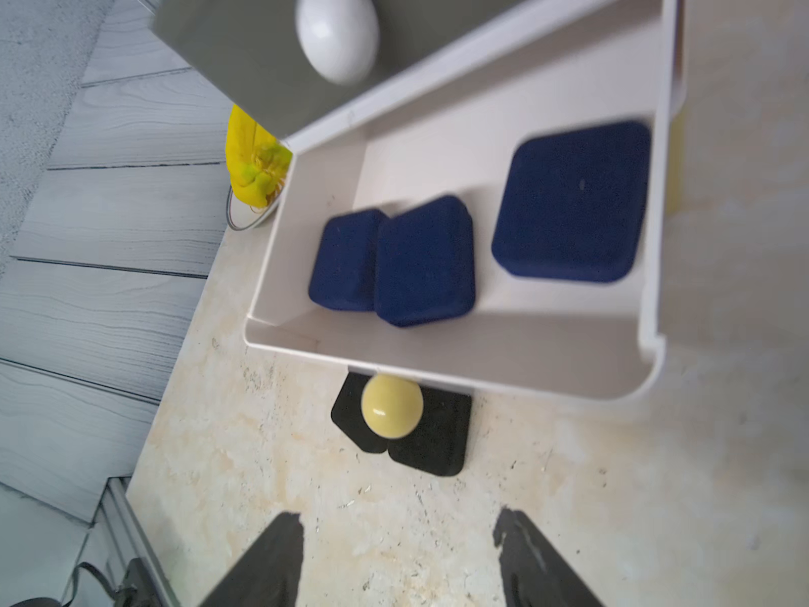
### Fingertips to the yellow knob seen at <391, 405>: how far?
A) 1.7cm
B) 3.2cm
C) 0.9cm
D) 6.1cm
D)

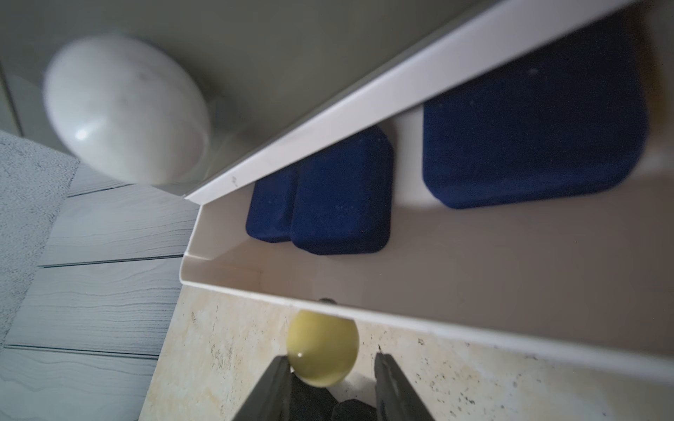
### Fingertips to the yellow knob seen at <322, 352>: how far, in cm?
1.8cm

